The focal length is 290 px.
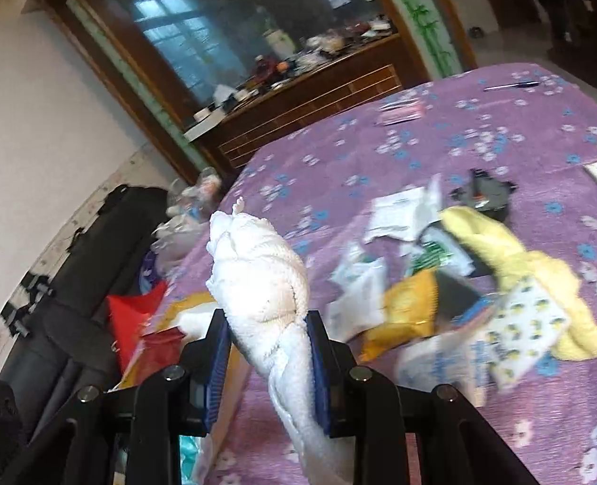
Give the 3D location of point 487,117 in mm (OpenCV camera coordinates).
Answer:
(345, -219, 408)

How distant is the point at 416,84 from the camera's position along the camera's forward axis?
41.77 inches

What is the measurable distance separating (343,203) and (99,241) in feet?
4.028

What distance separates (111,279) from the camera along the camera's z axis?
3.651 feet

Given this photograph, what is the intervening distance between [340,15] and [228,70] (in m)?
0.687

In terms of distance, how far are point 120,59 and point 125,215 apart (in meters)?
0.951

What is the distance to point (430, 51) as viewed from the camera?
1045mm

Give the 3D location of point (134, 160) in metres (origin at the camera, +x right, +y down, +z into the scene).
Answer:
(-1.047, -0.532, 1.612)

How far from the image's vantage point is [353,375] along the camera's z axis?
0.073 metres

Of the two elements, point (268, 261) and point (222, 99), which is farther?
point (222, 99)

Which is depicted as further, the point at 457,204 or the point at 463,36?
the point at 463,36

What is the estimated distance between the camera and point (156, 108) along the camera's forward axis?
1479 millimetres

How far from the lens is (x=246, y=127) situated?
136.0 cm

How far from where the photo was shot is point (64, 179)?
1.176 meters

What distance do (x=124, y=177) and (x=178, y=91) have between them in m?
0.622

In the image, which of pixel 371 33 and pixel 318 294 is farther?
pixel 371 33

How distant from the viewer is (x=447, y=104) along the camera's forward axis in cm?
51.1

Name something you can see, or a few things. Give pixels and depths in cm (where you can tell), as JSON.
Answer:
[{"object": "limp white towel", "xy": [265, 286], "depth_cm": 10.7}, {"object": "counter", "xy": [506, 121]}]
